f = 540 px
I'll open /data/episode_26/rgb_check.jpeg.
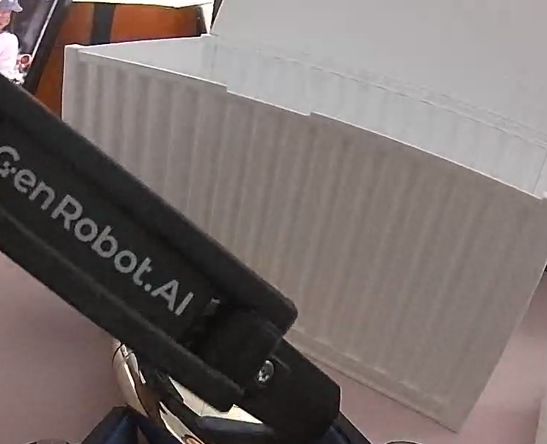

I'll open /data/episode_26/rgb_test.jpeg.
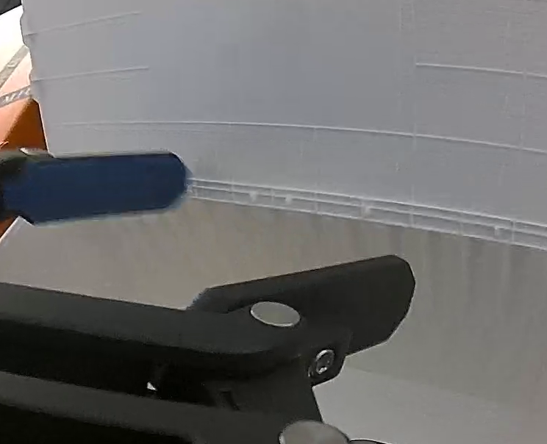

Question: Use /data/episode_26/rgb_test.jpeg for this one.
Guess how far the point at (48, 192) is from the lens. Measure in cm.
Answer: The camera is separated from the point at (48, 192) by 14.6 cm.

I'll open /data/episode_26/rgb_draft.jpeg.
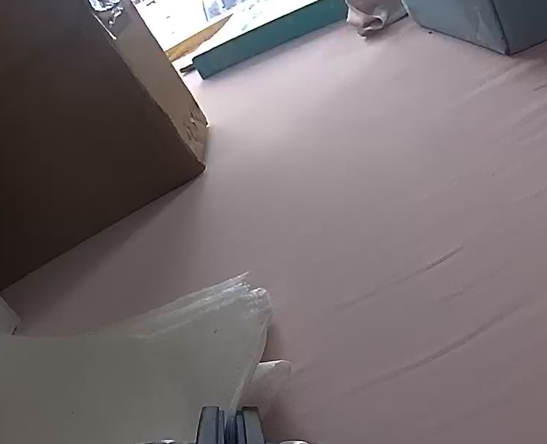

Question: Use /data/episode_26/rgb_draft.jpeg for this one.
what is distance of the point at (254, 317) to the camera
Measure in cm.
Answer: The point at (254, 317) sits 19.0 cm from the camera.

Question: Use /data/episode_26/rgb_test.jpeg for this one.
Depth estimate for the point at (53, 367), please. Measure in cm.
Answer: Measured from the camera, the point at (53, 367) is 7.0 cm away.

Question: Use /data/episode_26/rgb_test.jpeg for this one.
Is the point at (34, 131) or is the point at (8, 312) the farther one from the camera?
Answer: Seen from the camera, of the point at (34, 131) and the point at (8, 312) the further one is the point at (34, 131).

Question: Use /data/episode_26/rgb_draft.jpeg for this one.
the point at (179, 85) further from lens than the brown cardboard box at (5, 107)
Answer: Yes.

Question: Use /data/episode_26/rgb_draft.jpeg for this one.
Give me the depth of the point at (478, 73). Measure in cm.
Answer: Along the camera's viewing axis, the point at (478, 73) is 31.9 cm out.

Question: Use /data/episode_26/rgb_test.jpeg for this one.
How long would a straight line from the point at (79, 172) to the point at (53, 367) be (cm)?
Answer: The actual distance between the point at (79, 172) and the point at (53, 367) is close to 9.2 cm.

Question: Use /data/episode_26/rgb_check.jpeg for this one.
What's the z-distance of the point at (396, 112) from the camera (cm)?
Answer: The distance between the lens and the point at (396, 112) is 22.2 cm.

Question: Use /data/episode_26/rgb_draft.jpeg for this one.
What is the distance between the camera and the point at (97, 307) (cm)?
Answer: The point at (97, 307) has a depth from the camera of 30.5 cm.

